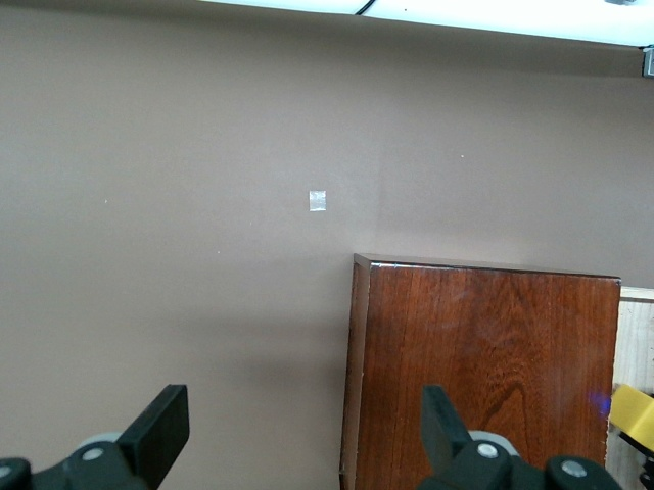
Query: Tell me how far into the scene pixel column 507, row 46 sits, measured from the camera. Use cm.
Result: Estimated at 60.1 centimeters.
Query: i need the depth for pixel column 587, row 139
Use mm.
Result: Around 608 millimeters.
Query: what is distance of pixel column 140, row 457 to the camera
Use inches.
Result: It's about 4.6 inches away.
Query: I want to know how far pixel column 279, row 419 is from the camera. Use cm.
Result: Around 59.7 centimeters.
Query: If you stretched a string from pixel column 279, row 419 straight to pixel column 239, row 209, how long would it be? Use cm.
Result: Somewhere around 32.1 centimeters.
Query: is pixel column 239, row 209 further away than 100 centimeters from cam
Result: no
